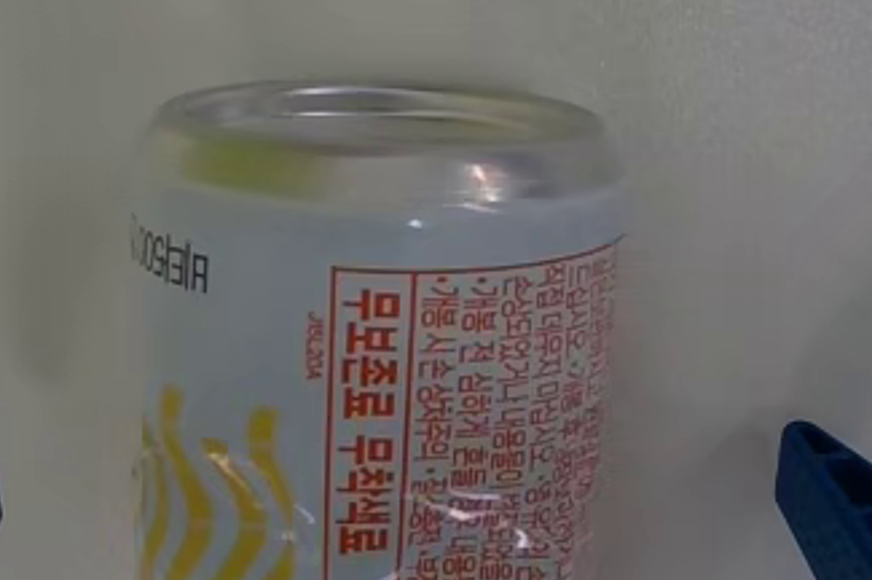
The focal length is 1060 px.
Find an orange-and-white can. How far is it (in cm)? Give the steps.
Location: (379, 562)
Opposite edges: (140, 549), (586, 549)
Apparent span = 586 - 140 = 446 px
Actual span: about 4.5 cm
Distance from the camera = focal length * actual span / apparent span = 1060 * 4.5 / 446 = 10.7 cm
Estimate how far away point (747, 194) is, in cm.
13.4
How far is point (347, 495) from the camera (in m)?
0.10
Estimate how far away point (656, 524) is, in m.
0.14
